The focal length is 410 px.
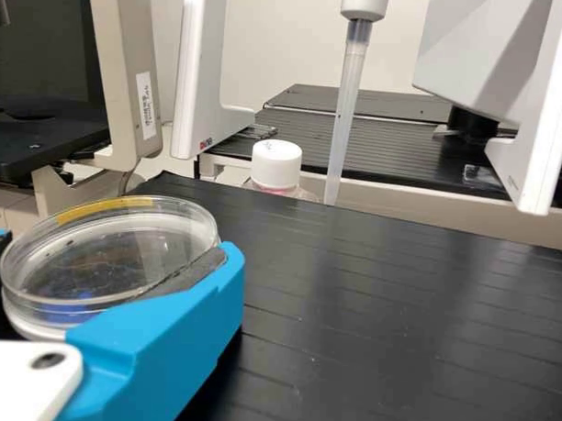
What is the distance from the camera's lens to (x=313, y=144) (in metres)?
0.42

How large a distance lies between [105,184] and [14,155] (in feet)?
0.27

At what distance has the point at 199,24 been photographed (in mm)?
317

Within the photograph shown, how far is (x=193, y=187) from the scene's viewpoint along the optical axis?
0.957 feet

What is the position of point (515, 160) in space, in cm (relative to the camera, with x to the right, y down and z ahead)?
(17.1, -3.7, 30.3)

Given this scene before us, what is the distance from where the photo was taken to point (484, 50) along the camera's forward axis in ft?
1.18

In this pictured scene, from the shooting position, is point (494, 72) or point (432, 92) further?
point (432, 92)

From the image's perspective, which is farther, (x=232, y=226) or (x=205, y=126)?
(x=205, y=126)

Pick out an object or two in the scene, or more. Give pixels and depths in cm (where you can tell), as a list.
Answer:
- white-capped bottle [276, 165]: 29.0 cm
- petri dish [109, 254]
- pipette [348, 112]: 31.1 cm

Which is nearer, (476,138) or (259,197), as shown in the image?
(259,197)

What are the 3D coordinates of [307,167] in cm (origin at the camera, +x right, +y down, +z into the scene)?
(2.2, -3.7, 35.1)

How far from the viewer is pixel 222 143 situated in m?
0.40

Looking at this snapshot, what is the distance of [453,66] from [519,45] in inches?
4.34

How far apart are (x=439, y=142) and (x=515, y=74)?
0.14 m

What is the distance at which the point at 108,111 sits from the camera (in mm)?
305

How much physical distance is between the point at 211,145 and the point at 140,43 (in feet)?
0.34

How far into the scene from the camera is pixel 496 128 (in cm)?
43.9

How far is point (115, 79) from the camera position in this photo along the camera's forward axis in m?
0.29
